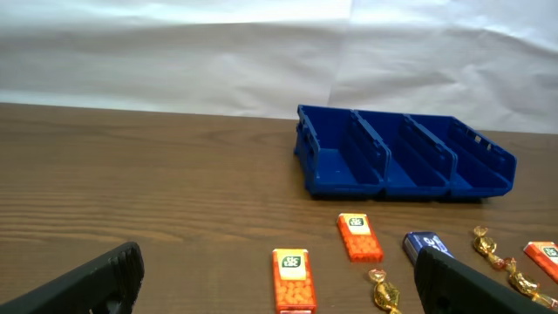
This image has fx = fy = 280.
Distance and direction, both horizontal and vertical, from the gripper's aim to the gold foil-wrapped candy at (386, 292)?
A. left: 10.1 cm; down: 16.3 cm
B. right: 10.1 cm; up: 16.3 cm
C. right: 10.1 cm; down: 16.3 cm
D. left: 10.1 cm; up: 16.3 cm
C. right: 10.1 cm; down: 16.3 cm
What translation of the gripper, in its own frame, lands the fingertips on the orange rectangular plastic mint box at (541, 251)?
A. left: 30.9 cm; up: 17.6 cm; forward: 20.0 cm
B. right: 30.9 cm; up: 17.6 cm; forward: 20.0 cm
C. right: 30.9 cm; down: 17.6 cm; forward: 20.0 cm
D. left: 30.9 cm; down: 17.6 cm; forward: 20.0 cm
C. right: 30.9 cm; down: 17.6 cm; forward: 20.0 cm
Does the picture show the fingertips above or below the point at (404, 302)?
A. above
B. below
A. above
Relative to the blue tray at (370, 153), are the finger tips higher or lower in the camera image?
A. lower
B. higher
A. lower
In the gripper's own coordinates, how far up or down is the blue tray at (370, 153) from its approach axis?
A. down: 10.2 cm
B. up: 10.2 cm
A. down: 10.2 cm
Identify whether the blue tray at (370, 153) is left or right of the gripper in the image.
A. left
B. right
B. right
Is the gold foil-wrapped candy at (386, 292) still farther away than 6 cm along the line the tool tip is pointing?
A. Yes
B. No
A. Yes
